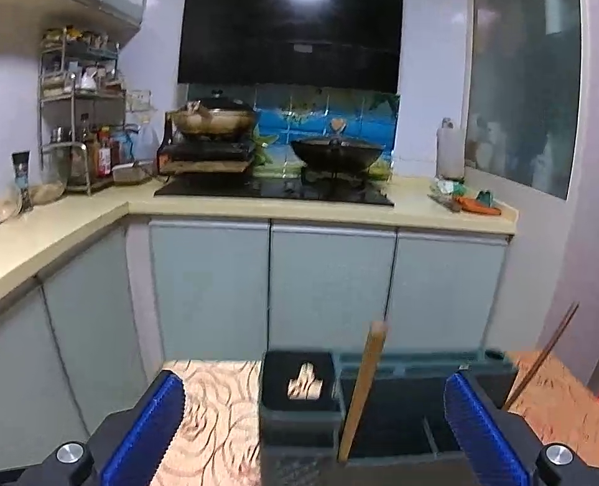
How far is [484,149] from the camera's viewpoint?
1327 millimetres

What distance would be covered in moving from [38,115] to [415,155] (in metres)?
1.485

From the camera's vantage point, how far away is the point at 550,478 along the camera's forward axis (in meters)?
0.058

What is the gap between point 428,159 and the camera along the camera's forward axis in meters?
1.569

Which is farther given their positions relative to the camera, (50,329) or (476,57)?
(476,57)

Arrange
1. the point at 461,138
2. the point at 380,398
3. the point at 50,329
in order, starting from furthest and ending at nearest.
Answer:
the point at 461,138
the point at 50,329
the point at 380,398

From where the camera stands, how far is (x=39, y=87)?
1.010m

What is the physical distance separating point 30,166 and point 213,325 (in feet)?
2.723

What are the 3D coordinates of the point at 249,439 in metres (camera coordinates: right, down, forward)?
(-0.059, 0.221, 0.392)

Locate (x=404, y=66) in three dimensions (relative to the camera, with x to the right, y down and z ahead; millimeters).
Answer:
(430, -746, 1445)

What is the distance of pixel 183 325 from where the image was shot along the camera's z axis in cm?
118.5

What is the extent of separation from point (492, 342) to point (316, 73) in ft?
3.799

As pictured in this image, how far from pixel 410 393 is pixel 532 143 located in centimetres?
103.9

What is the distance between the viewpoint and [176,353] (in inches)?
48.07

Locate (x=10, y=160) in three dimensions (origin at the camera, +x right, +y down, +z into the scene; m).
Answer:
(-0.887, -0.277, 0.916)

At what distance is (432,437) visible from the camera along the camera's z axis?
284mm

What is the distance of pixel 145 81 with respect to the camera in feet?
4.764

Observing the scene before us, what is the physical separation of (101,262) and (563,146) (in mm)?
1272

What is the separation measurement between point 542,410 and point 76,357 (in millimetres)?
951

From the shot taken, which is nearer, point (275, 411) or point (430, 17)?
point (275, 411)

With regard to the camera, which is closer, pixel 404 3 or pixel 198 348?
pixel 198 348

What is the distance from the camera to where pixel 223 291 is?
1144 mm

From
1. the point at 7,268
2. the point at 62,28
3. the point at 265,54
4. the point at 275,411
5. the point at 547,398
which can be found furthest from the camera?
the point at 265,54
